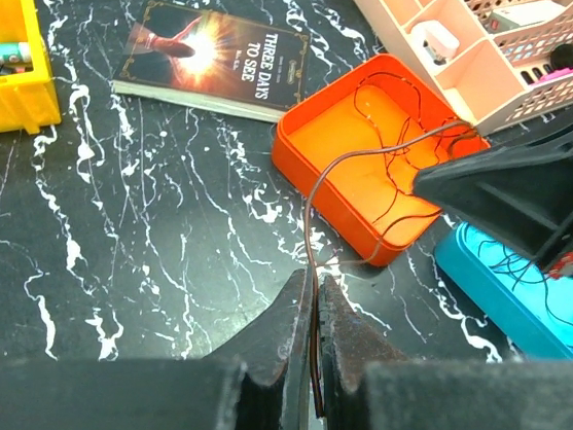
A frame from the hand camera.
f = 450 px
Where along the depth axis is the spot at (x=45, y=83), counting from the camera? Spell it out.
Four hundred twenty-five millimetres
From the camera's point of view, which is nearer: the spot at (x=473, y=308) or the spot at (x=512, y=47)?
The spot at (x=473, y=308)
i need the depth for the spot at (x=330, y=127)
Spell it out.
Five hundred twenty-eight millimetres
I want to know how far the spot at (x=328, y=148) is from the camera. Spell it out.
Five hundred sixteen millimetres
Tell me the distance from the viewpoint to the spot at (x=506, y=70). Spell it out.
Five hundred one millimetres
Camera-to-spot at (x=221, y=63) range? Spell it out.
Five hundred thirty-one millimetres
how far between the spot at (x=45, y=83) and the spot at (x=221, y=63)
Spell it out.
One hundred eighty-eight millimetres
